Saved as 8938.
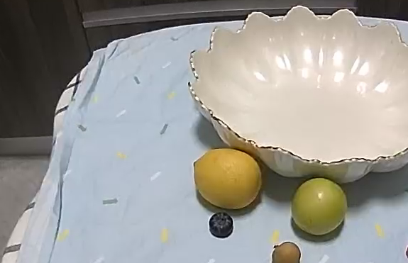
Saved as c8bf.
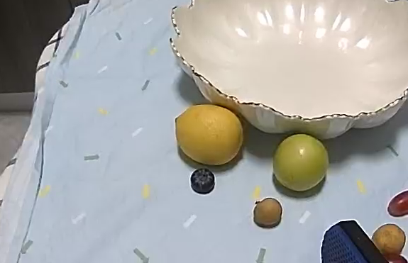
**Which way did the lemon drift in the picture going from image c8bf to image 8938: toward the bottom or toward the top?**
Toward the bottom.

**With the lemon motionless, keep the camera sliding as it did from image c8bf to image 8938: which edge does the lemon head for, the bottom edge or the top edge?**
The bottom edge.

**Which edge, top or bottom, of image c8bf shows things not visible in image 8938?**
Bottom.

